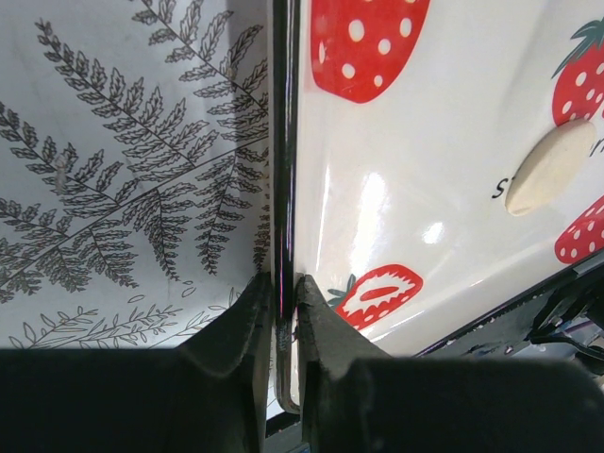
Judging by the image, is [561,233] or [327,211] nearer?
[327,211]

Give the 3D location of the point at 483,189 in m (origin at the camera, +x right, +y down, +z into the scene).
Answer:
(0.083, -0.017, 0.188)

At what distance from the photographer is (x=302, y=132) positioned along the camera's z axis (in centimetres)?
11.4

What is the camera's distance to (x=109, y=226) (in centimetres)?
10.3

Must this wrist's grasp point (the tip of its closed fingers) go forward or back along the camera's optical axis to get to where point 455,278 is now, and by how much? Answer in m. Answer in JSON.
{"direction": "forward", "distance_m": 0.086}

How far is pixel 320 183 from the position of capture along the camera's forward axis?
0.130 metres

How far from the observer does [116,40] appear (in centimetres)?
7.9

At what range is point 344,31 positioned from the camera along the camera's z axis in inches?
3.99

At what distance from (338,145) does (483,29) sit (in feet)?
0.189

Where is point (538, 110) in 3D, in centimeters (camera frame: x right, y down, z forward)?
(9.8, -4.8, 17.0)

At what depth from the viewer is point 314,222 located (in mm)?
140

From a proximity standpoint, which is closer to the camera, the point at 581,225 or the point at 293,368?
the point at 293,368

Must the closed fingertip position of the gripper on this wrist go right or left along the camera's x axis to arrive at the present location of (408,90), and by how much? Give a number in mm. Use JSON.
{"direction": "right", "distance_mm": 40}

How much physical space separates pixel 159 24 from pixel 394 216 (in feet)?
0.369

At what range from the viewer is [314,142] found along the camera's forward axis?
11.8 cm

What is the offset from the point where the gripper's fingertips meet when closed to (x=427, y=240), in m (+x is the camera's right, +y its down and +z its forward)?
(0.065, -0.014, 0.041)

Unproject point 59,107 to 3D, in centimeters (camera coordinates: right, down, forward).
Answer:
(-4.9, -2.4, 8.0)

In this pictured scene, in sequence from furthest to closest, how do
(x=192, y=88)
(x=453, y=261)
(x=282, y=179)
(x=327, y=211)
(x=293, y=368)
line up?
(x=453, y=261) > (x=293, y=368) > (x=327, y=211) > (x=282, y=179) > (x=192, y=88)

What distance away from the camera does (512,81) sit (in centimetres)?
15.0

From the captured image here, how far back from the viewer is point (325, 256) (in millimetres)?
155

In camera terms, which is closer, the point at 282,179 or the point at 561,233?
the point at 282,179

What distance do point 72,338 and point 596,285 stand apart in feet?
1.533

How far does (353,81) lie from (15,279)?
102 mm

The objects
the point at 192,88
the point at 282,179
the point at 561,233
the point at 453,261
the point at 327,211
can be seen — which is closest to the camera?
the point at 192,88

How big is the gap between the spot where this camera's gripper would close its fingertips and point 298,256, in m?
0.012

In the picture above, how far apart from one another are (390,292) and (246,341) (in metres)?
0.132

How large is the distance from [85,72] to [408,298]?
7.29 inches
